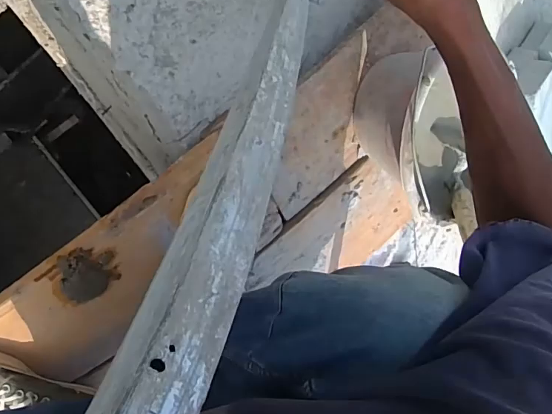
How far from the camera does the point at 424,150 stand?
0.60 meters

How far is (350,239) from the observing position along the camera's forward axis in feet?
2.47

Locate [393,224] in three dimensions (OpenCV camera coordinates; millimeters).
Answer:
(215, 35, 806)

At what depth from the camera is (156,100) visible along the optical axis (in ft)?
1.72

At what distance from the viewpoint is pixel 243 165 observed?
0.827 feet

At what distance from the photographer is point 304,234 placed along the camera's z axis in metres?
0.69

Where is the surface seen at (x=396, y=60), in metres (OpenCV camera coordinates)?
(0.189, -0.206, 0.644)

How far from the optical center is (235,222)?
9.03 inches

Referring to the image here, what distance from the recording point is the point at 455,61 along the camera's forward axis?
1.005ft

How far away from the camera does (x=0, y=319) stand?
0.50 m

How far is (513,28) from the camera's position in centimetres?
106.9

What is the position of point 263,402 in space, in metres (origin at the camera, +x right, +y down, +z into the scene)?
(0.000, 0.123, 0.273)
